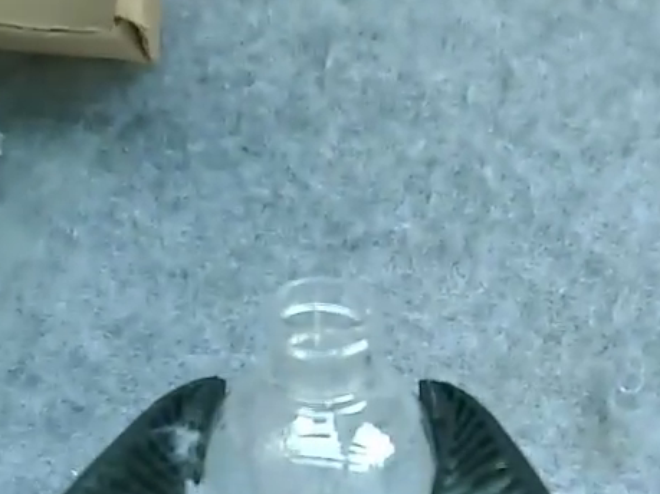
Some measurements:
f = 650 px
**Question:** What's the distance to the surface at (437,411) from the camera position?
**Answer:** about 10.7cm

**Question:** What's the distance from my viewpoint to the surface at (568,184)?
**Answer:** about 21.1cm

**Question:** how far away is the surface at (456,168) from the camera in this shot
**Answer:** about 20.7cm

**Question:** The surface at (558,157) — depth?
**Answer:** about 21.1cm

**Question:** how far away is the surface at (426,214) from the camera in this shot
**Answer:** about 20.7cm

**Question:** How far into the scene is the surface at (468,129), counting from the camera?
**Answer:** about 20.7cm

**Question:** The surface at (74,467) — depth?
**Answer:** about 19.9cm

